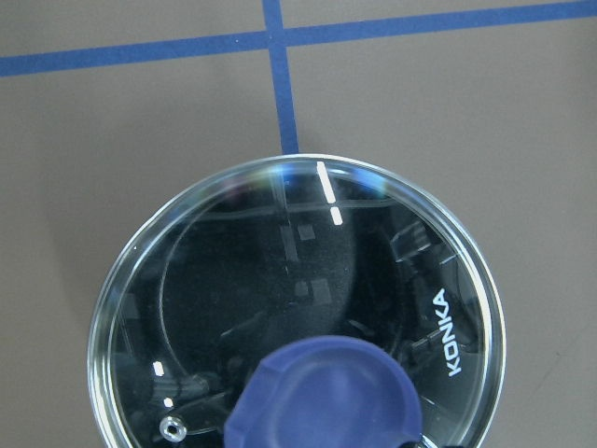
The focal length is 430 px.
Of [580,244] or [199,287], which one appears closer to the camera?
[199,287]

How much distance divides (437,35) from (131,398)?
266 millimetres

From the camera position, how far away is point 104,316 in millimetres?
197

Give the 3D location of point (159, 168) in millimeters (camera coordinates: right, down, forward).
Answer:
(-81, -33, 253)

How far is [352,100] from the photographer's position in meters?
0.26

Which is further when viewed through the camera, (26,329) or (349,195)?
(26,329)

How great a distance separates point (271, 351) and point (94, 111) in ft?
0.55

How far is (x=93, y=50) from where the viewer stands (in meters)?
0.24

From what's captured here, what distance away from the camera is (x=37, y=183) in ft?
0.81

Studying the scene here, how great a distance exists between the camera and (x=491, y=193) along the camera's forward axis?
0.908 ft

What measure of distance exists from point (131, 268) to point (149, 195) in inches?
2.55

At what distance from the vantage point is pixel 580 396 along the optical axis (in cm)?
30.3

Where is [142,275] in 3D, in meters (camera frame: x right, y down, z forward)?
(-0.078, 0.025, 0.216)

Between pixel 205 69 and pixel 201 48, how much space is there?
12 millimetres

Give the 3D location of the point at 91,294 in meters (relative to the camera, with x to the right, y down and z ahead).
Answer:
(-0.123, 0.041, 0.258)

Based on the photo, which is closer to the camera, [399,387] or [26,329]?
[399,387]

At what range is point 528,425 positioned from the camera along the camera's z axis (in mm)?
301

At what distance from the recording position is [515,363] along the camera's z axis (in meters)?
0.29

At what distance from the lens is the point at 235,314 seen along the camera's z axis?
0.24 metres

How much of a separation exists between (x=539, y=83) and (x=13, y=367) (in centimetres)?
36.6

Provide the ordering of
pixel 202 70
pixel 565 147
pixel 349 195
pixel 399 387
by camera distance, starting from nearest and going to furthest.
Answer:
pixel 399 387, pixel 349 195, pixel 202 70, pixel 565 147

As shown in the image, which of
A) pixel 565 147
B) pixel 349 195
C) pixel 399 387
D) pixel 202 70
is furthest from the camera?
pixel 565 147

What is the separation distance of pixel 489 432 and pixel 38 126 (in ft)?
1.14
